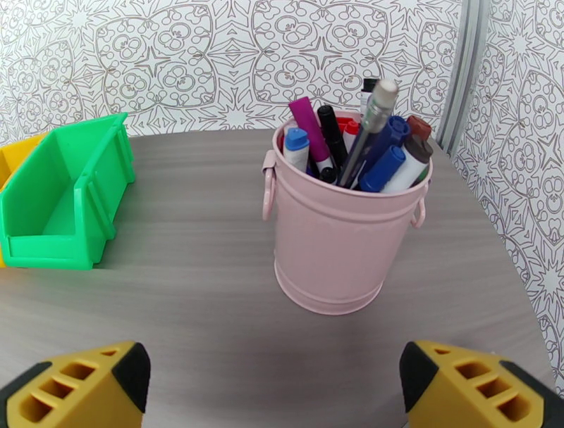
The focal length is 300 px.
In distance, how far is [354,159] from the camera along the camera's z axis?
0.437 feet

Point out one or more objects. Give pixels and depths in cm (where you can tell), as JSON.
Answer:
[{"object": "green rectangular plastic bin", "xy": [63, 197], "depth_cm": 29.6}, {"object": "yellow rectangular plastic bin", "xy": [10, 158]}, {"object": "pink bucket-shaped cup", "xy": [338, 239], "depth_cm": 15.7}]

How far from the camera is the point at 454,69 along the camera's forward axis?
0.368 m

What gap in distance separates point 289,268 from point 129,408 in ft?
0.477

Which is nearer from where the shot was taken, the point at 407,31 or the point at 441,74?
the point at 407,31

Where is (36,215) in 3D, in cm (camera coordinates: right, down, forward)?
(-26.7, -0.3, 23.8)

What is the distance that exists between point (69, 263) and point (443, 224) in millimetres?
359

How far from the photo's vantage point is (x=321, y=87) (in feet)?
1.339

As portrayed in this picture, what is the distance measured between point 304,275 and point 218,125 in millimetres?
327

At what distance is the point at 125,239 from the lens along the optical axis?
25.7 cm

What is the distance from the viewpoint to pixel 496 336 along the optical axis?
0.181 m

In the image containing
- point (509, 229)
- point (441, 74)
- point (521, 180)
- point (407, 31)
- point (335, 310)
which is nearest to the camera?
point (335, 310)

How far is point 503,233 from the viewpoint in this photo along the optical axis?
0.321 m

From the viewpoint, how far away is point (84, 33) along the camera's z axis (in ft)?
1.000

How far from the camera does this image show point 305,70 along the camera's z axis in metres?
0.390

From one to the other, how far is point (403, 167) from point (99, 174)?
0.243 meters

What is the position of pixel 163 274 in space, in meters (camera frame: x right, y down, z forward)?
(-0.096, 0.047, 0.231)

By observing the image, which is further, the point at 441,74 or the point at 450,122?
the point at 450,122
